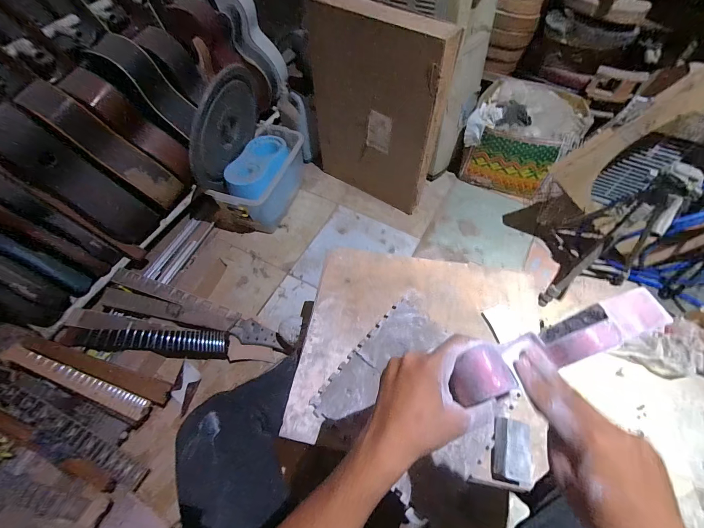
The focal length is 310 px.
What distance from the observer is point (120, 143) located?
3.421 feet

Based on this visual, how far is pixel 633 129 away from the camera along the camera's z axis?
85.7 cm

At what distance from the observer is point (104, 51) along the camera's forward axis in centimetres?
97.7

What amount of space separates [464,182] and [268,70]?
1.009 metres

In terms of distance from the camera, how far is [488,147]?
123.4cm

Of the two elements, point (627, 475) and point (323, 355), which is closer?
point (627, 475)

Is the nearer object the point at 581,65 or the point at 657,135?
the point at 657,135

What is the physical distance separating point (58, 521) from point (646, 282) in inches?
79.39

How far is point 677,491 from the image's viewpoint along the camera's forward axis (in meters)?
0.875

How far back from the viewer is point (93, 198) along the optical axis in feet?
3.407

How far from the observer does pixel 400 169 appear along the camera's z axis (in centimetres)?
128.3

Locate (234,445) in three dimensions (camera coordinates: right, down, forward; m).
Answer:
(-0.178, 0.275, 0.475)

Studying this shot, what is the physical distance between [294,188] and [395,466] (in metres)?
1.263

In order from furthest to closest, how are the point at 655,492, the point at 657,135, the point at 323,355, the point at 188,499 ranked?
the point at 657,135, the point at 323,355, the point at 188,499, the point at 655,492

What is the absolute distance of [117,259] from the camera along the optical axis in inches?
46.68

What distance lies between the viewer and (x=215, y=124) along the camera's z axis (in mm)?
1040

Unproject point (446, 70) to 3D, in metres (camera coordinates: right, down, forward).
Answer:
(0.263, -0.535, 0.866)

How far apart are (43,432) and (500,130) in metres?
1.723

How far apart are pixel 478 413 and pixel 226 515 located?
14.66 inches

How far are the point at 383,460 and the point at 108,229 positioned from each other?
123.1 centimetres

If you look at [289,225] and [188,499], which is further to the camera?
[289,225]

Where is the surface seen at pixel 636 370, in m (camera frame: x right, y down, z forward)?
(0.927, 0.346, 1.019)

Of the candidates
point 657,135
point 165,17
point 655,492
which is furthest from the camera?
point 165,17
